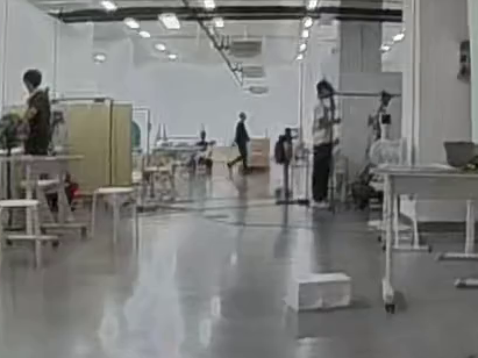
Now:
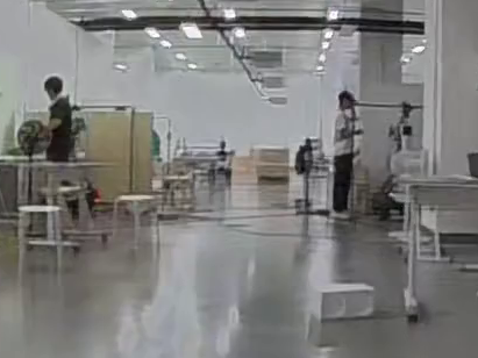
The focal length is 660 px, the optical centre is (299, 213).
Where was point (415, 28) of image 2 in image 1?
[394, 16]
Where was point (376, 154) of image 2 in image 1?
[355, 143]
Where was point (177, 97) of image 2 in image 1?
[156, 87]
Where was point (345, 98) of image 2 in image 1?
[324, 87]
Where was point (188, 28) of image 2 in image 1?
[167, 19]
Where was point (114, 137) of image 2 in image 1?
[93, 129]
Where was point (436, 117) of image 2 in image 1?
[414, 106]
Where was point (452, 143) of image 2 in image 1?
[430, 132]
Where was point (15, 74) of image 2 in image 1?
out of view
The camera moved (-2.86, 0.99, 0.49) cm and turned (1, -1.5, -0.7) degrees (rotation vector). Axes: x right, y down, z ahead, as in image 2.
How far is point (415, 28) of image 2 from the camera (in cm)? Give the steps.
Match in image 1: (394, 16)
Lens distortion: too large to triangulate
Depth by eye ≈ 728.0 cm
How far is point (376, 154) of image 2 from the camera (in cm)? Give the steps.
Match in image 1: (355, 143)
Lens distortion: small
Without the rotation = (355, 143) rotated by (-1, 1.5, 0.7) degrees = (373, 155)
Disparity in x = 373 - 376 = -3 px, too small to triangulate
Depth by eye ≈ 732.0 cm
